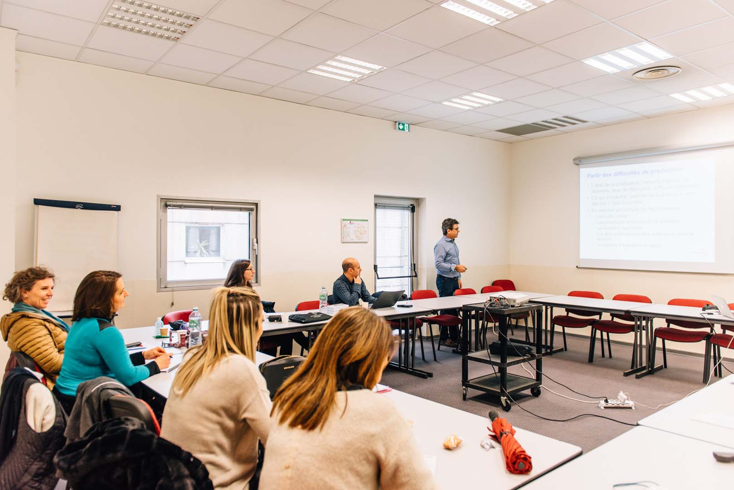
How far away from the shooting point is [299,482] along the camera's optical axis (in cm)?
115

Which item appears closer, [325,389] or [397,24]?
[325,389]

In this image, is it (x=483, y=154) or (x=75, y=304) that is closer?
(x=75, y=304)

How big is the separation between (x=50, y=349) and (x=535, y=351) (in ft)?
13.2

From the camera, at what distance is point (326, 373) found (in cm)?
129

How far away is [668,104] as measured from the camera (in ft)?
19.6

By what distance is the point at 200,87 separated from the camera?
5.21 meters

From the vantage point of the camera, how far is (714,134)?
19.9 feet

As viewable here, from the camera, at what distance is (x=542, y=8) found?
352cm

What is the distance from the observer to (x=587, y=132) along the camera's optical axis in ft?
24.1

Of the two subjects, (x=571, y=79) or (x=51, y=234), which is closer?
(x=51, y=234)

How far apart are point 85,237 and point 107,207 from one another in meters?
0.34

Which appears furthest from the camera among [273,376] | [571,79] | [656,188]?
[656,188]

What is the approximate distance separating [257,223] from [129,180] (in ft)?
4.68

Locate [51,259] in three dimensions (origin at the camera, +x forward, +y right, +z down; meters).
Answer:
(4.29, -2.80, 0.13)

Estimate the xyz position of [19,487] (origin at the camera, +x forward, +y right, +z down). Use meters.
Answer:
(2.08, -1.49, 1.04)

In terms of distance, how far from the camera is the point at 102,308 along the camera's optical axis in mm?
2395

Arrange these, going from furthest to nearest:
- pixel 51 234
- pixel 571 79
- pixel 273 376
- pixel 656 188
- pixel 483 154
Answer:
pixel 483 154 > pixel 656 188 > pixel 571 79 > pixel 51 234 > pixel 273 376

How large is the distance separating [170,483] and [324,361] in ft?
1.62

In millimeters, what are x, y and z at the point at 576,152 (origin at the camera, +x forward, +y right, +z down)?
(7496, 3245, -1438)

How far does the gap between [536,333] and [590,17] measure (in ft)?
9.08

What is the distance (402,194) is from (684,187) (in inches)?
145

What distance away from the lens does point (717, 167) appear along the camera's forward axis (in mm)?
6016
